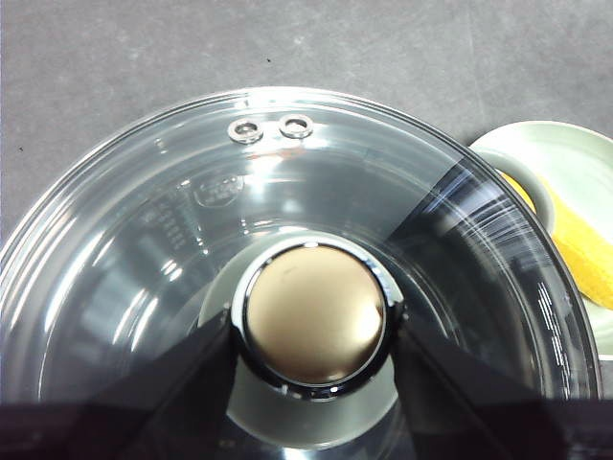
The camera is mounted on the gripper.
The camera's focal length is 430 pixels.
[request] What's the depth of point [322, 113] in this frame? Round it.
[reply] approximately 21 centimetres
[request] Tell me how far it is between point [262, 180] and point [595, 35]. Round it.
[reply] approximately 46 centimetres
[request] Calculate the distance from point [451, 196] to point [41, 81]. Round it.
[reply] approximately 38 centimetres
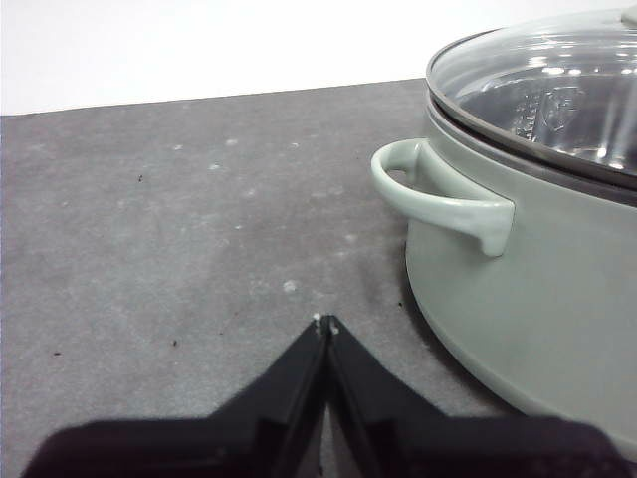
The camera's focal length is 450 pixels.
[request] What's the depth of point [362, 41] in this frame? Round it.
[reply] approximately 73 centimetres
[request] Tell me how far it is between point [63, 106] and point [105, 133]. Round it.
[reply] approximately 16 centimetres
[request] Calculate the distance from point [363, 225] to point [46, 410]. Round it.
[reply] approximately 26 centimetres
